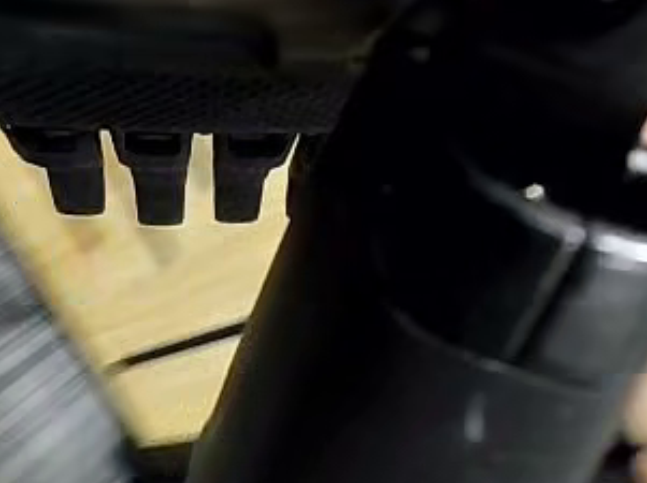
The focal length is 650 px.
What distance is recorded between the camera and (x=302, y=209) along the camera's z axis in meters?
0.064

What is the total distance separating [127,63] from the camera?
0.211 ft

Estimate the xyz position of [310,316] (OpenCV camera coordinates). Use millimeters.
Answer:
(-1, 7, 60)

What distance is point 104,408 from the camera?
0.780 metres

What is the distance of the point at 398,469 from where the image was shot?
58 mm

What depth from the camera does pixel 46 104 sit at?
7.7 cm

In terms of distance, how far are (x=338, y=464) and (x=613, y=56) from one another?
0.040 m

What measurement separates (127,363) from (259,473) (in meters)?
0.653

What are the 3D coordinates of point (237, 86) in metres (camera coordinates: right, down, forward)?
(-0.009, -0.017, 0.072)

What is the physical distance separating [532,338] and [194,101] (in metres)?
0.045

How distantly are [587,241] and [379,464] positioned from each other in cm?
2.5

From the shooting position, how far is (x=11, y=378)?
0.702m

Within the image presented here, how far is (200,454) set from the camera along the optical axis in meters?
0.071

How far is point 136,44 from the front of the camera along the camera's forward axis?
0.197 ft

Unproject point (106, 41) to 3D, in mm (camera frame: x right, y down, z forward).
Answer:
(-20, -18, 60)

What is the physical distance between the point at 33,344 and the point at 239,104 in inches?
29.62

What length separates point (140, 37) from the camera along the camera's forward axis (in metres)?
0.059
